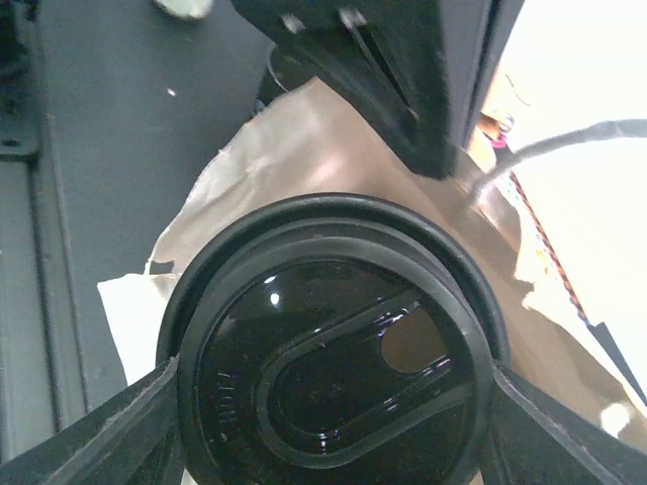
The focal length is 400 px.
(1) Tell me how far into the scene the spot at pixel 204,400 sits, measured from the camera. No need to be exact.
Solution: 9 cm.
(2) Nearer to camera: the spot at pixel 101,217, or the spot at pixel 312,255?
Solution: The spot at pixel 312,255 sits closer.
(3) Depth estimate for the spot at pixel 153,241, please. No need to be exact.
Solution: Somewhere near 33 cm.
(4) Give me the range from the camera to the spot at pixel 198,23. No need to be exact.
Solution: Estimated at 47 cm.
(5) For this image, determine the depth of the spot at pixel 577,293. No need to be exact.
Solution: Estimated at 57 cm.
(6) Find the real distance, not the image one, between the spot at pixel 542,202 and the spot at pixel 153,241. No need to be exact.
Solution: Straight line: 59 cm.
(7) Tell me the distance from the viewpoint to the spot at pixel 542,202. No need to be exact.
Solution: It's roughly 64 cm from the lens.
